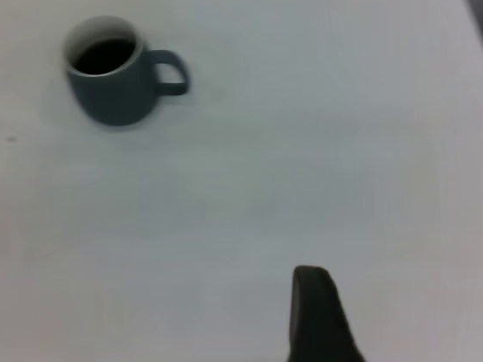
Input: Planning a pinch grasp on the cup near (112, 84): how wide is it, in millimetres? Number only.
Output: 90
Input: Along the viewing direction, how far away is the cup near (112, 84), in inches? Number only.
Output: 20.0
